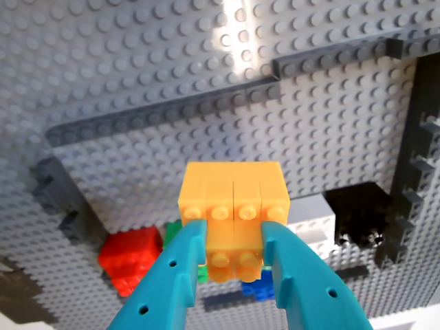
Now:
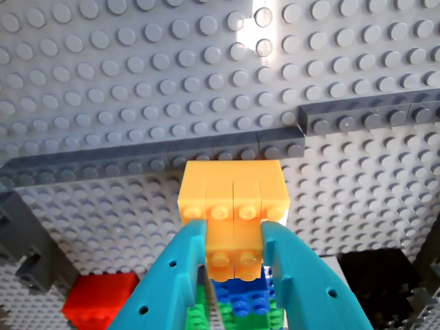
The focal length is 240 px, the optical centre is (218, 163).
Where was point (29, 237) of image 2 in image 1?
[69, 194]
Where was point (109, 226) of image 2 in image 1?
[133, 182]
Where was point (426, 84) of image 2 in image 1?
[364, 32]
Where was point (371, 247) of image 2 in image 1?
[349, 182]
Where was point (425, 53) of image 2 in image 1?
[357, 7]
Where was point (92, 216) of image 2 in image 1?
[119, 173]
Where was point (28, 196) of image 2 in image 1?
[66, 159]
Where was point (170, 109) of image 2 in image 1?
[176, 70]
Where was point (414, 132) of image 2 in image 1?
[364, 73]
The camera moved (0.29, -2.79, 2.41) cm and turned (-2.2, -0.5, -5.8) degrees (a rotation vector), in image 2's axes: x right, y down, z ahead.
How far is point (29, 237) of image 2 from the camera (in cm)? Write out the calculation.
Match in image 1: (69, 194)
Lens distortion: small
Corrected for the turn = (69, 194) rotated by (2.2, 0.5, 5.8) degrees = (70, 170)
Shift in y = 170 - 237 = -67 px
Pixels from centre = 170 - 163 = 7 px
Depth = (focal length × move down - pixels from centre × move ahead) / shift = (240 × (-2.79) - 7 × 2.41) / (-67) = (-669.6 - 16.87) / (-67) = -686.47 / (-67) = 10.2 cm
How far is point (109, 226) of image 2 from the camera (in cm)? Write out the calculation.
Match in image 1: (133, 182)
Lens distortion: small
Corrected for the turn = (133, 182) rotated by (2.2, 0.5, 5.8) degrees = (134, 164)
Shift in y = 164 - 226 = -62 px
Pixels from centre = 164 - 163 = 1 px
Depth = (focal length × move down - pixels from centre × move ahead) / shift = (240 × (-2.79) - 1 × 2.41) / (-62) = (-669.6 - 2.41) / (-62) = -672.01 / (-62) = 10.8 cm
